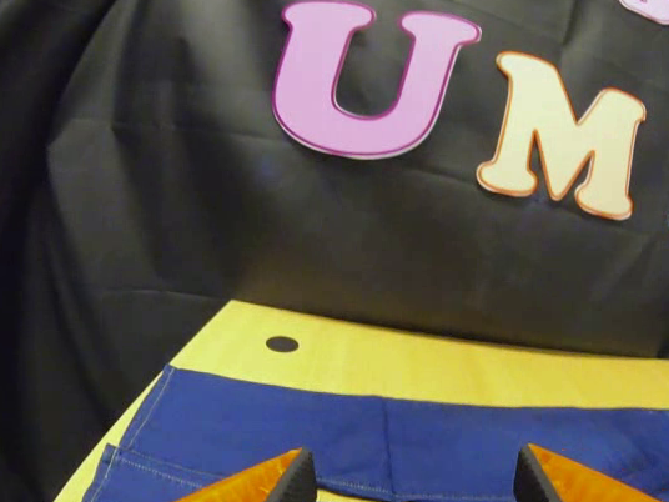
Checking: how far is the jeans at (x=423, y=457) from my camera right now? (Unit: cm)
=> about 36 centimeters
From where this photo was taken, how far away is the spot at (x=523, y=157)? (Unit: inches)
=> about 23 inches
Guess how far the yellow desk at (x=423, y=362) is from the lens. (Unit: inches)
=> about 23 inches
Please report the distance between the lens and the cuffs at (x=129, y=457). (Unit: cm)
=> about 29 centimeters
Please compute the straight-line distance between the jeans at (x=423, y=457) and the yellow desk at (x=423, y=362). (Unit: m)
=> about 0.24 meters
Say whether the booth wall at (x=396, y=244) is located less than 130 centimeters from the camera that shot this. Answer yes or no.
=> yes
